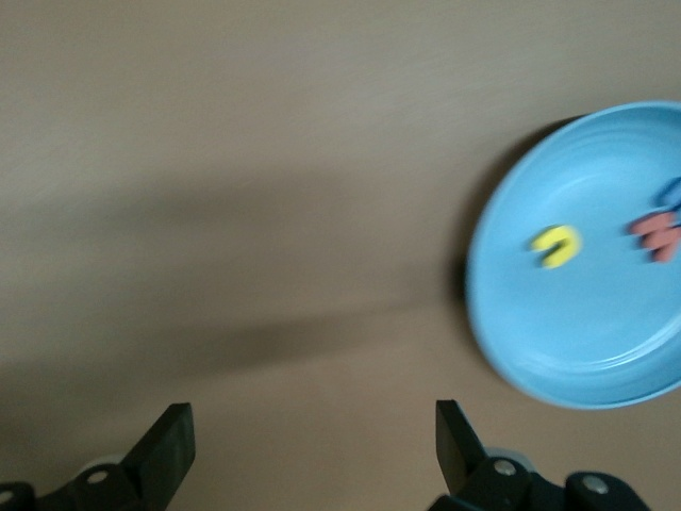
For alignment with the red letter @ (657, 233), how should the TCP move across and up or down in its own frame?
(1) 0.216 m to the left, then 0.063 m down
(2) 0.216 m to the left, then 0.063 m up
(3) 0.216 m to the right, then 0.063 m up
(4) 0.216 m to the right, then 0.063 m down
(3) 0.216 m to the right, then 0.063 m up
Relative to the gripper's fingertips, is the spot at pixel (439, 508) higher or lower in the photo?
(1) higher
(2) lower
(2) lower
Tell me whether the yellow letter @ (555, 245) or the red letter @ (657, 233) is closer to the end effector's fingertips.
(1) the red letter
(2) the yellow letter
(2) the yellow letter
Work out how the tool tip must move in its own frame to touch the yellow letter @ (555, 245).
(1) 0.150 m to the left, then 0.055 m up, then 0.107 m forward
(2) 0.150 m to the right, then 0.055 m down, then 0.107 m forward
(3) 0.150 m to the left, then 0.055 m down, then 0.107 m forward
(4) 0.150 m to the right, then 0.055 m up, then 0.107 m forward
(4) 0.150 m to the right, then 0.055 m up, then 0.107 m forward
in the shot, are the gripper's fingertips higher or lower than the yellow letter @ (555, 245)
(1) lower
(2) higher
(1) lower
